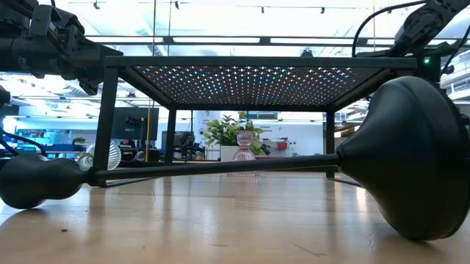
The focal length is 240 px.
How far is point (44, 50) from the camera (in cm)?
32.7
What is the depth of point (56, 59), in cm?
37.7
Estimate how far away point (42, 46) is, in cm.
31.9
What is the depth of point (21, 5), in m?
0.387
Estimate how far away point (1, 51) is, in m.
0.362
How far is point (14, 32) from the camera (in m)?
0.389
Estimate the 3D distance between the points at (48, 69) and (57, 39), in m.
0.067
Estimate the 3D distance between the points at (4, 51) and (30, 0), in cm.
10.9
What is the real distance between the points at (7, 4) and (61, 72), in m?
0.124
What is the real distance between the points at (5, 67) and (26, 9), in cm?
10.4
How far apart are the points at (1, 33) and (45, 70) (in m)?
0.099
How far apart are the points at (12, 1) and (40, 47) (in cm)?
14.0
